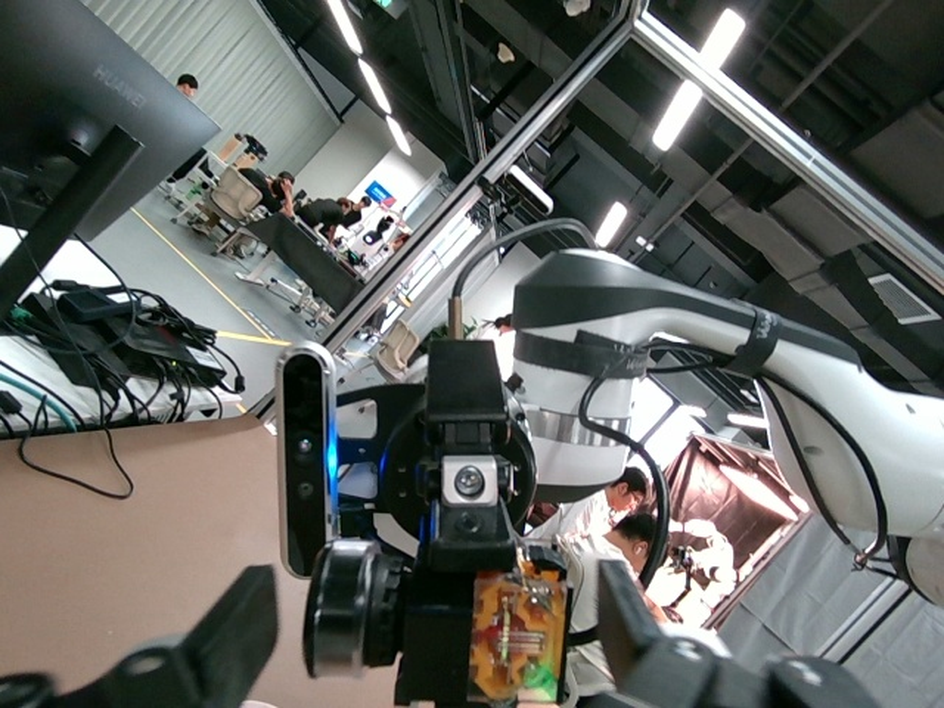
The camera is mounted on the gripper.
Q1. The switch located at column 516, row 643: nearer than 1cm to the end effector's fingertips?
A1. no

